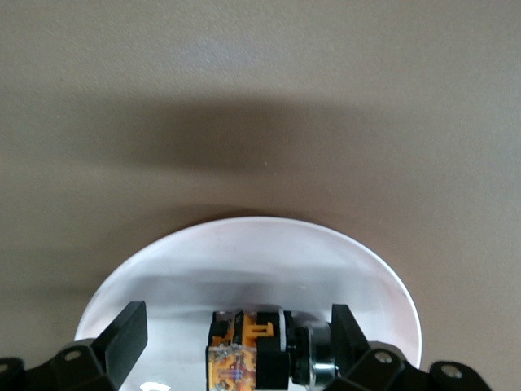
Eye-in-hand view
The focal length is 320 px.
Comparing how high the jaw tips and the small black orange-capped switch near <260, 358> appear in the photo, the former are higher.
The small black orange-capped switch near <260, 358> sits 2.5 cm from the gripper's fingertips.
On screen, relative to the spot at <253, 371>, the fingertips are higher.
